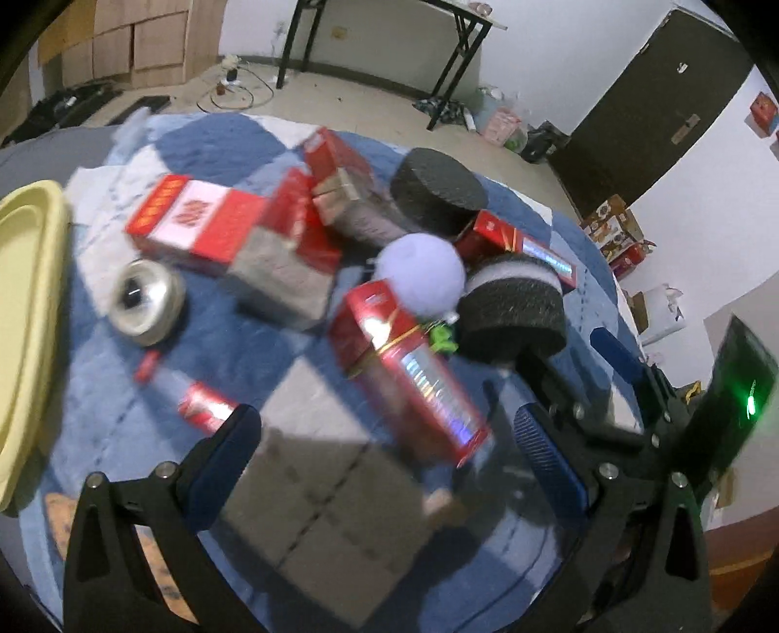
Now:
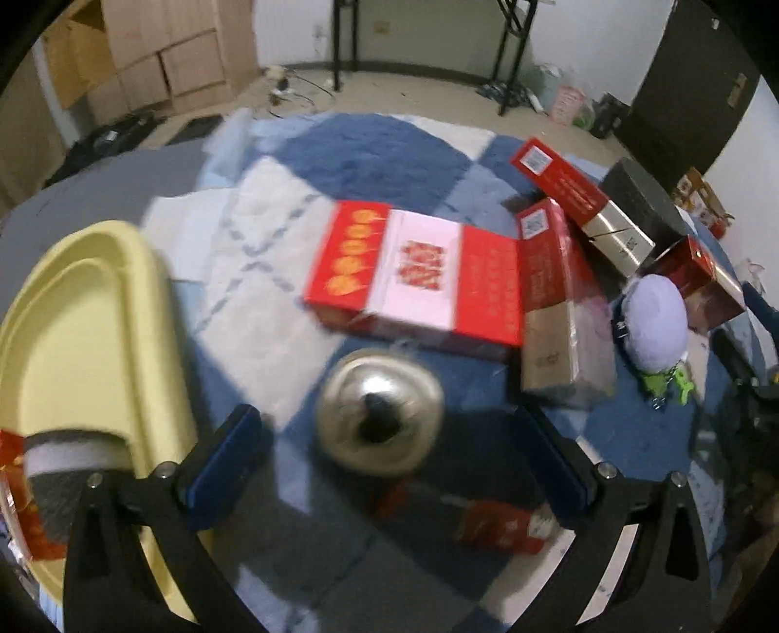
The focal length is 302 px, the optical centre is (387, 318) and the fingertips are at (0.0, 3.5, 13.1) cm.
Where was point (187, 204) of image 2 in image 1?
[94, 174]
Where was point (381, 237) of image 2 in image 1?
[176, 196]
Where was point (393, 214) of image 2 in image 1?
[190, 183]
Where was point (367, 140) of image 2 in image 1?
[217, 135]
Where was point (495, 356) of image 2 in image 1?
[224, 274]
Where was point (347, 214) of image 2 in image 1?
[166, 182]
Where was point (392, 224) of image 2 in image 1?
[186, 189]
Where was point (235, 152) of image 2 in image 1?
[132, 139]
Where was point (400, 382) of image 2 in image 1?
[147, 274]
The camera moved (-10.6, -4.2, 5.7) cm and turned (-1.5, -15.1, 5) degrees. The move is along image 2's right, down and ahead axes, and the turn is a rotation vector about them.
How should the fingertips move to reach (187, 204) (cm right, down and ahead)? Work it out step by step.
Match in image 1: (94, 174)
Lens distortion: too large to triangulate
Depth by eye ≈ 17.2 cm
Right of the camera ≈ -14.6 cm
Down from the camera ≈ -8.3 cm
Offset = (right, down, depth) - fingertips = (-14.6, -8.3, 17.2) - (0.0, 3.5, 13.1) = (-14.6, -11.8, 4.1) cm
Would the fingertips close on that exact spot? no
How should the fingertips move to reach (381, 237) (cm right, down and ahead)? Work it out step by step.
Match in image 1: (176, 196)
Lens distortion: too large to triangulate
Depth by eye ≈ 13.6 cm
Right of the camera = (x - centre x) · depth / focal length = (381 - 387) · 13.6 / 302 = -0.3 cm
Down from the camera = (y - centre y) · depth / focal length = (237 - 318) · 13.6 / 302 = -3.6 cm
Offset = (right, down, depth) - fingertips = (-0.3, -3.6, 13.6) - (0.0, 3.5, 13.1) = (-0.3, -7.1, 0.5) cm
Would the fingertips close on that exact spot? no
